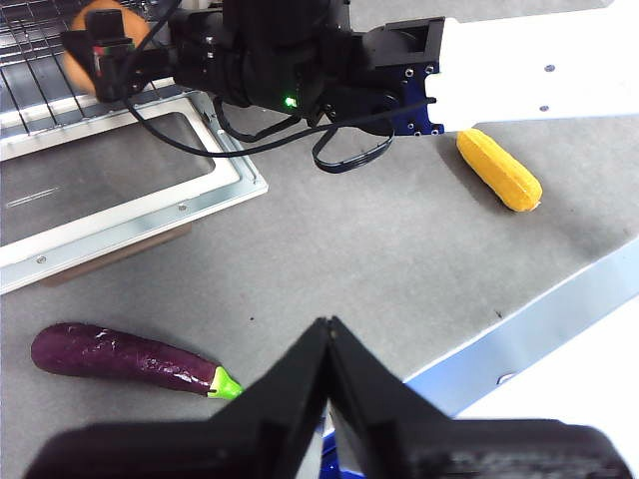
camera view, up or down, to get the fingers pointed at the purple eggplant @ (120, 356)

down

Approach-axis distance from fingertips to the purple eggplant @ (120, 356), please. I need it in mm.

209

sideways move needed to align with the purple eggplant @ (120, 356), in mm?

left: 169

